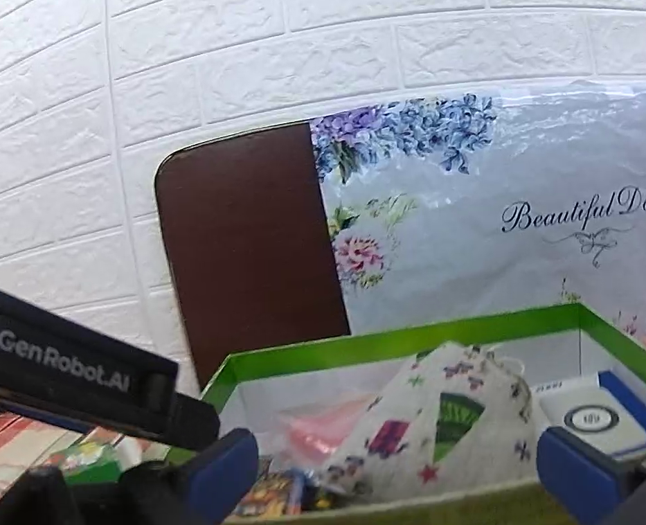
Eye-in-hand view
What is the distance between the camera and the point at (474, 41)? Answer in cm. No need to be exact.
45 centimetres.
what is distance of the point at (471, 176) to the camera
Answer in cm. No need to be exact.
44 centimetres.
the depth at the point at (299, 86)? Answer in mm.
470 millimetres.
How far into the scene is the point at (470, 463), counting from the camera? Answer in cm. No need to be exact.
21 centimetres.
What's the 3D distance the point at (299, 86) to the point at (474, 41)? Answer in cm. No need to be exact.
17 centimetres.
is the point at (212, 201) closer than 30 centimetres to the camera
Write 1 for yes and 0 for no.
0
